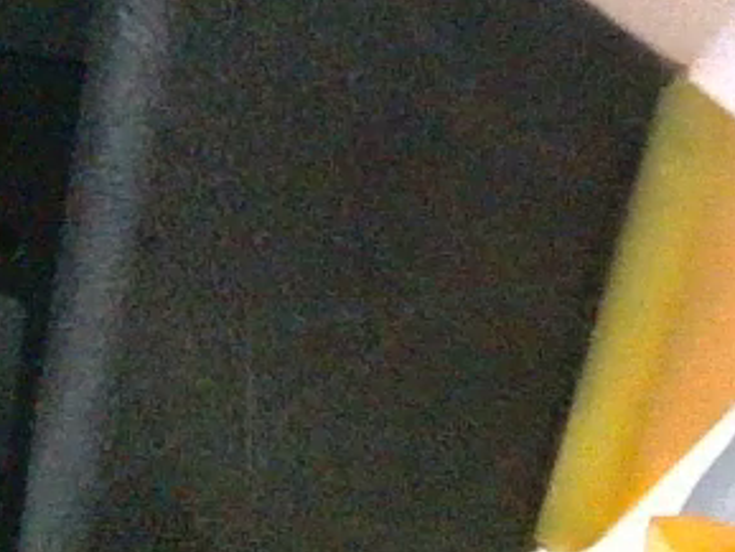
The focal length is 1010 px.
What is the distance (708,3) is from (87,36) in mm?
139

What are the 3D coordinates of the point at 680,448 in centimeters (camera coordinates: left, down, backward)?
(-2.4, 1.3, -7.5)

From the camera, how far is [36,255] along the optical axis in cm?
6.6

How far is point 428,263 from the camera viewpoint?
2.39 inches

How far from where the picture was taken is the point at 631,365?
0.213 ft

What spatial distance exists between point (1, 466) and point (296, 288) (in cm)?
3.0

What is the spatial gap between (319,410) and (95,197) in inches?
0.73

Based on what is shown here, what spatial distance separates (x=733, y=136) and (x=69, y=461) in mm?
45

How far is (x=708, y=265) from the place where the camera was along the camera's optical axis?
0.065 metres

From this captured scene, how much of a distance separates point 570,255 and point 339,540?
0.078 ft

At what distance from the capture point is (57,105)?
0.062m

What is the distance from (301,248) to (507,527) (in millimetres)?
25

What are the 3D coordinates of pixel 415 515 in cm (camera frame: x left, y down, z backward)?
(-0.3, 1.6, -6.7)

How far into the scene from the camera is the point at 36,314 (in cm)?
6.9

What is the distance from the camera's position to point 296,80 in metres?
0.055

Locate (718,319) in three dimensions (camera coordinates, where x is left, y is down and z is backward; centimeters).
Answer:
(-2.5, 0.3, -7.0)

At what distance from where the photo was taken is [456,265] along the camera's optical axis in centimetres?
6.1

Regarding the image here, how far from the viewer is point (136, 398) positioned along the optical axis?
2.36 inches
